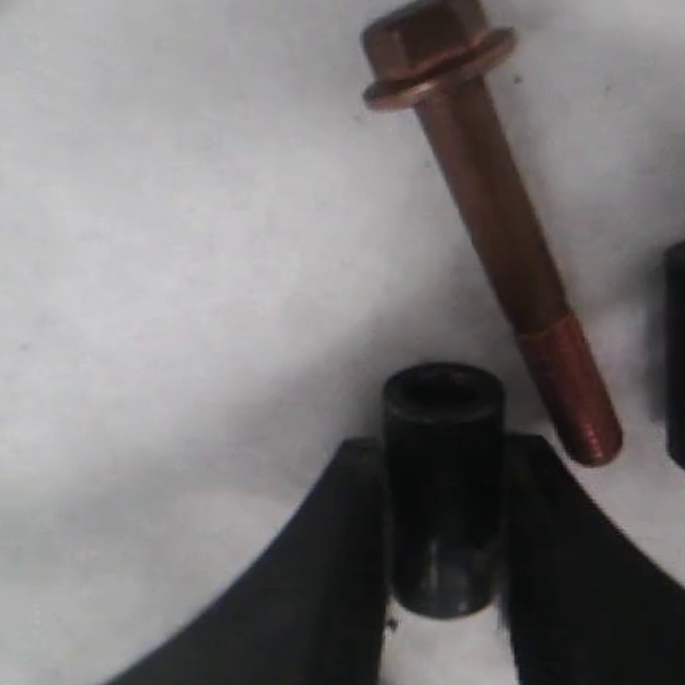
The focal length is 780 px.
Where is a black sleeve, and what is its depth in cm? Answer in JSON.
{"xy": [442, 539], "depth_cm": 10.6}
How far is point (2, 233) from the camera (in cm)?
10.2
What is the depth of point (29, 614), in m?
0.120
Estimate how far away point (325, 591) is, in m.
0.076
